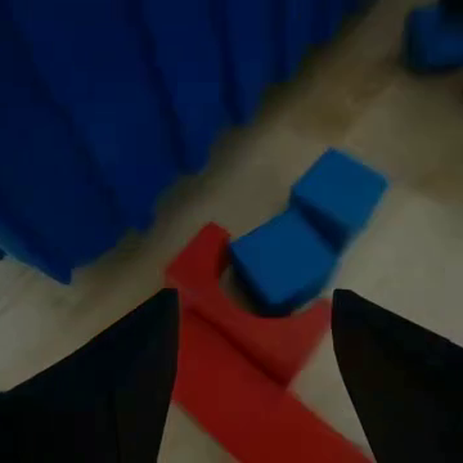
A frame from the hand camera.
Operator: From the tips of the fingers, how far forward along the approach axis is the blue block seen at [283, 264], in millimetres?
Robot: 40 millimetres from the fingertips.
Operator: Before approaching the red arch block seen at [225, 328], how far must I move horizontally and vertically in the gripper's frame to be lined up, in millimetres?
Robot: Go 9 millimetres to the left and 23 millimetres down.
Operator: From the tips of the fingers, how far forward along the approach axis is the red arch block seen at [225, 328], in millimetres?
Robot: 26 millimetres from the fingertips.
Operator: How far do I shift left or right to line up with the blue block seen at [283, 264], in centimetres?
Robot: 1.2 centimetres to the right, roughly.
